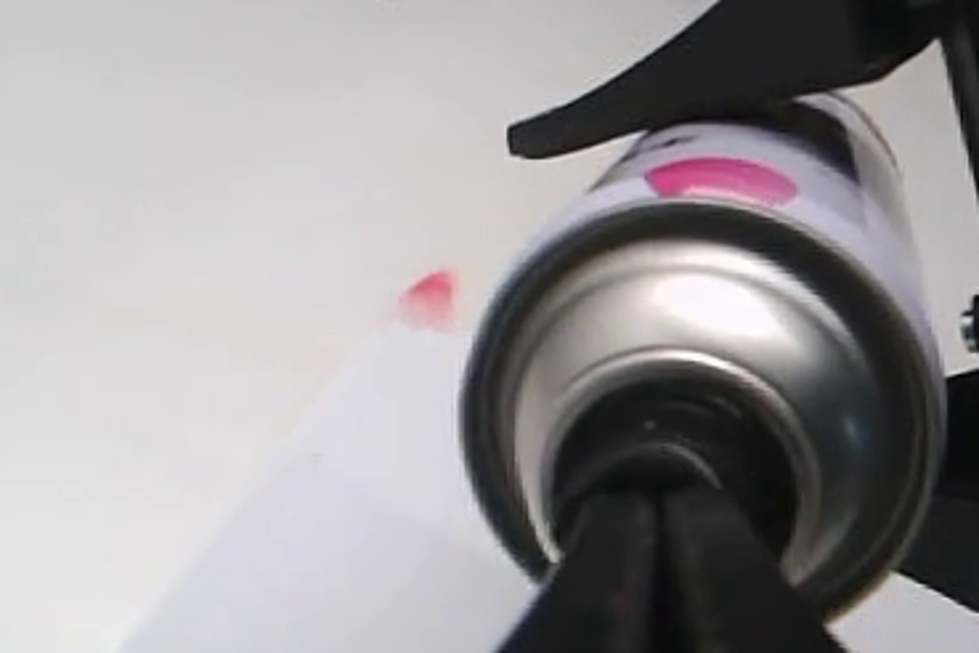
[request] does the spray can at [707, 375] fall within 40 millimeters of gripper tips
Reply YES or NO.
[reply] YES.
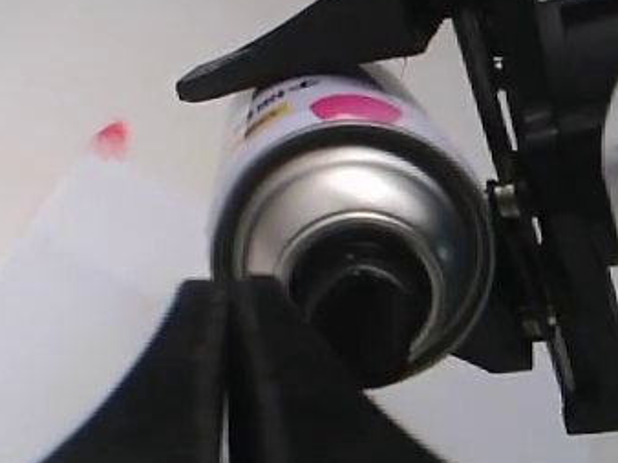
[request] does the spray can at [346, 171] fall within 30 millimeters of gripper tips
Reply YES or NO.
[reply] NO.
